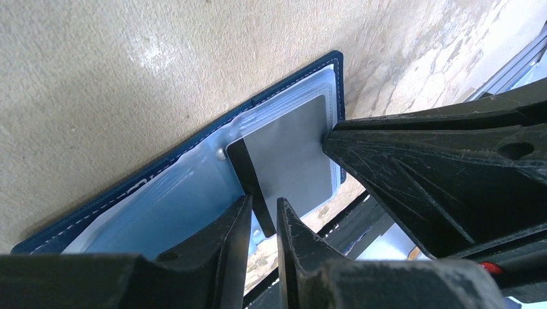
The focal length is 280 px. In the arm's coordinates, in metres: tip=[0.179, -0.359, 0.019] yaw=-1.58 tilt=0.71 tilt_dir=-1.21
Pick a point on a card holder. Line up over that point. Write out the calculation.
Card holder: pixel (147, 215)
Going straight down, the gripper lands at: (253, 193)
Gap right in the image ≈ -0.054 m
Gap up in the image ≈ 0.018 m (measured in the arm's xy plane; from this camera angle, the point appears below the landing spot)
Image right, in the arm's axes = (cos(yaw), sin(yaw)) = (cos(-1.58), sin(-1.58)) = (-0.009, -1.000)
Image up, in the arm's axes = (-sin(yaw), cos(yaw)) = (1.000, -0.009)
Move = gap right * image right + gap up * image up = -0.054 * (-0.009, -1.000) + 0.018 * (1.000, -0.009) = (0.018, 0.054) m
Target = tip + move = (0.179, -0.359) + (0.018, 0.054) = (0.197, -0.305) m
Distance to move = sqrt(0.018^2 + 0.054^2) = 0.057 m
Lined up to begin with (within 0.02 m)? 0.057 >= 0.02, so no
